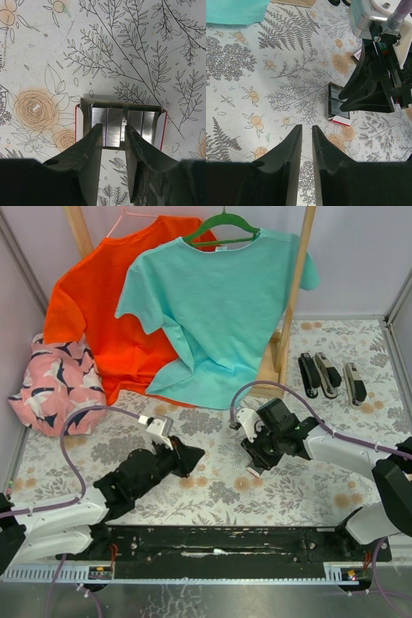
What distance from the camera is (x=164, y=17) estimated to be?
131mm

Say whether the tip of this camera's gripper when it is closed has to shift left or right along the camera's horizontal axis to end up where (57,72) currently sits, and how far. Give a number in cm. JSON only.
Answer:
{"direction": "left", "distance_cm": 4.5}

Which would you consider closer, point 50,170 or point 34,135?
point 50,170

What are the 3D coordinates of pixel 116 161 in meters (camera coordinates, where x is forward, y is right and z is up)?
(0.176, 0.013, -0.056)

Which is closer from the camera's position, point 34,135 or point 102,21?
point 102,21

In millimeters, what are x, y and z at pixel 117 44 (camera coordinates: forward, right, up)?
(141, 11, 45)

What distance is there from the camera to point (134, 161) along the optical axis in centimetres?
8.2

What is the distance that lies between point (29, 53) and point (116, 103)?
0.265 ft

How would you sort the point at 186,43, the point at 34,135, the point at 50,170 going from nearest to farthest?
the point at 50,170 → the point at 186,43 → the point at 34,135

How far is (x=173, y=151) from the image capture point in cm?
16.5

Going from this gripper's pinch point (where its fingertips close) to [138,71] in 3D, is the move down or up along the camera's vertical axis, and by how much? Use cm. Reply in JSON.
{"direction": "up", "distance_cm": 4.5}

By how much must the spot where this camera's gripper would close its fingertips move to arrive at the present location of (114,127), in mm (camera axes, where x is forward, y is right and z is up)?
(6, 2, 0)

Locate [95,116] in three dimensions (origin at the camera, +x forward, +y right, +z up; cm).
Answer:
(15.4, -0.6, -1.1)

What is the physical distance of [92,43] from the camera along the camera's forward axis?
14.3 centimetres

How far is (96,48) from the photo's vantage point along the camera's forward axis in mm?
144

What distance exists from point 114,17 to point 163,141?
112mm

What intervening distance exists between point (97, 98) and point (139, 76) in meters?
0.039

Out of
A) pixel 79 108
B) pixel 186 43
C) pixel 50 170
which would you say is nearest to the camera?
pixel 50 170

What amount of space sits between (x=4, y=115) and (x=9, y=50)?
60mm

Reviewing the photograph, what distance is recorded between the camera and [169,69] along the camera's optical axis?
142mm

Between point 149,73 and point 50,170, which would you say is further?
point 149,73

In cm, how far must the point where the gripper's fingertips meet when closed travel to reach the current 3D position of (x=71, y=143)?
5.0

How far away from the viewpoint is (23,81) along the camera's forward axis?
162 mm

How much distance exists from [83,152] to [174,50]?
102 millimetres

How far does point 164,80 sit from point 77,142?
85 mm

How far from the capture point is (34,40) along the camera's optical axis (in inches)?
5.86

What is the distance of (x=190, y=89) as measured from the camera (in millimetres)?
145
